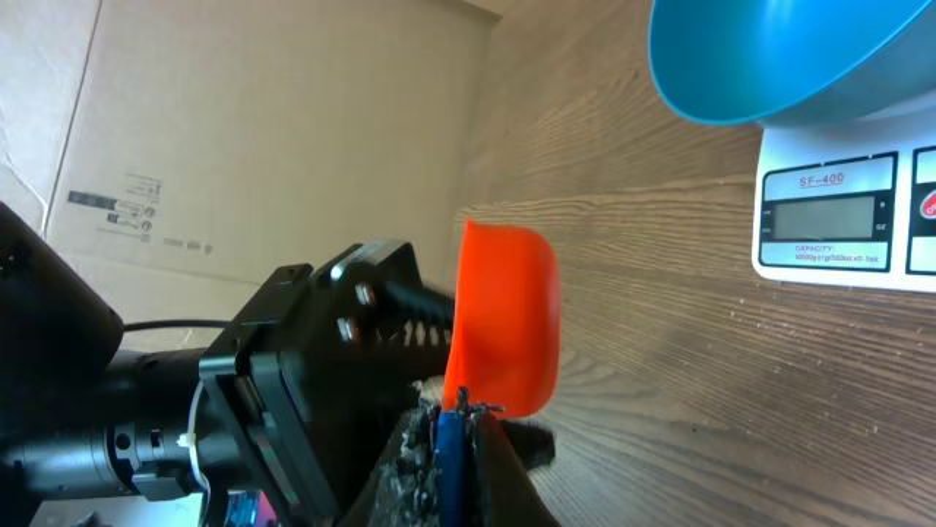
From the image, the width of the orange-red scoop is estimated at 1.2 inches.
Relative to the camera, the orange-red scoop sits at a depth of 5.0 inches.
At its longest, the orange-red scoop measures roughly 2.0 inches.
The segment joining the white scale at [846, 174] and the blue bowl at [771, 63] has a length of 3.0 inches.
